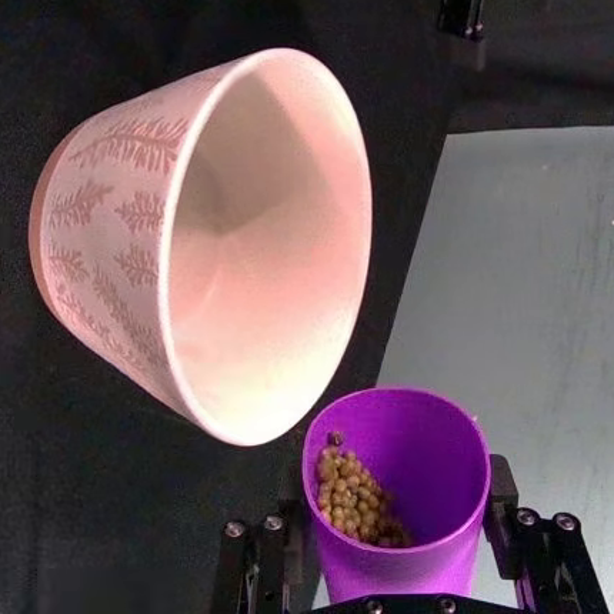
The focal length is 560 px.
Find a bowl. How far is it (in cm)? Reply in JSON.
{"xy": [361, 216], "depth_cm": 25.1}
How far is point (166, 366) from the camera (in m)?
0.148
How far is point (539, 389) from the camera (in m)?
0.736
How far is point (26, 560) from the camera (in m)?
0.202
